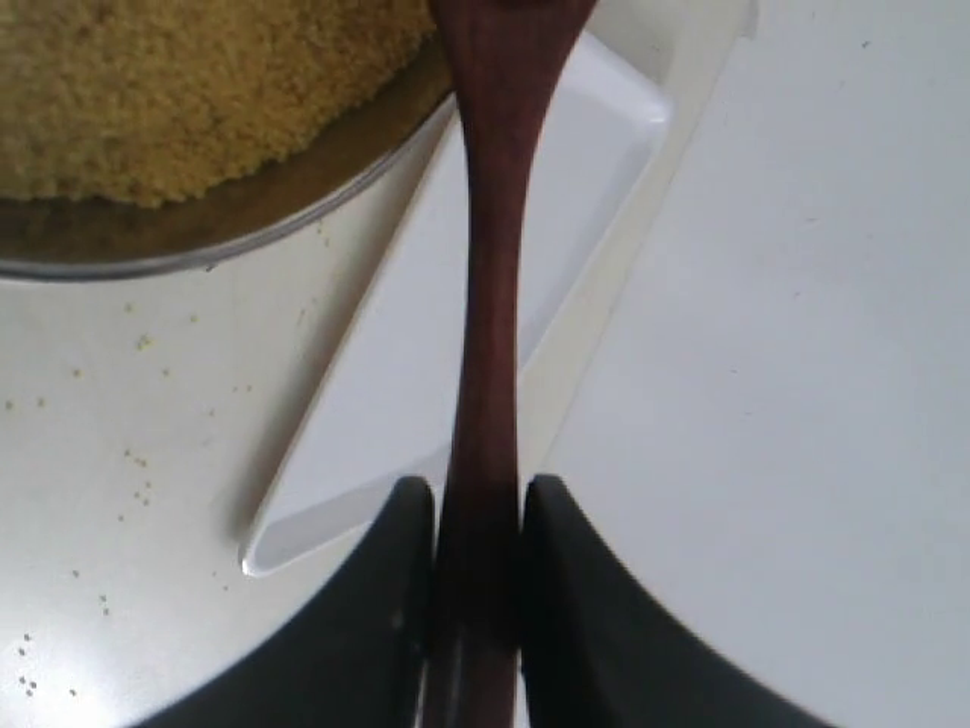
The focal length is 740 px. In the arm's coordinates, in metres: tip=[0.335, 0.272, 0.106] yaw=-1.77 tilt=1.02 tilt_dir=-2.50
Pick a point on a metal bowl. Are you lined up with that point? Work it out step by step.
Metal bowl: at (58, 238)
Spot straight below the gripper: (56, 190)
Offset right in the picture ≈ -0.018 m
Offset up in the picture ≈ 0.042 m, ignoring height (the point only appears below the landing spot because of the viewpoint)
Picture right, in the arm's axes = (cos(yaw), sin(yaw)) = (cos(-1.77), sin(-1.77)) = (-0.198, -0.980)
Picture up, in the arm's axes = (-sin(yaw), cos(yaw)) = (0.980, -0.198)
Move = offset right × picture right + offset up × picture up = -0.018 × (-0.198, -0.980) + 0.042 × (0.980, -0.198) = (0.045, 0.009) m
Target = tip + move = (0.335, 0.272) + (0.045, 0.009) = (0.380, 0.281) m
Distance to move = √(0.045² + 0.009²) = 0.046 m
Lined up (within 0.02 m)? 0.046 ≥ 0.02, so no
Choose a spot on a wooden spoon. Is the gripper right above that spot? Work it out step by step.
Wooden spoon: at (506, 46)
Spot straight below the gripper: (56, 190)
Offset right in the picture ≈ 0.040 m
Offset up in the picture ≈ 0.053 m
Picture right, in the arm's axes = (cos(yaw), sin(yaw)) = (cos(-1.77), sin(-1.77)) = (-0.198, -0.980)
Picture up, in the arm's axes = (-sin(yaw), cos(yaw)) = (0.980, -0.198)
Move = offset right × picture right + offset up × picture up = 0.040 × (-0.198, -0.980) + 0.053 × (0.980, -0.198) = (0.044, -0.050) m
Target = tip + move = (0.335, 0.272) + (0.044, -0.050) = (0.379, 0.222) m
Distance to move = √(0.044² + (-0.050)²) = 0.067 m
Lined up (within 0.02 m)? 0.067 ≥ 0.02, so no
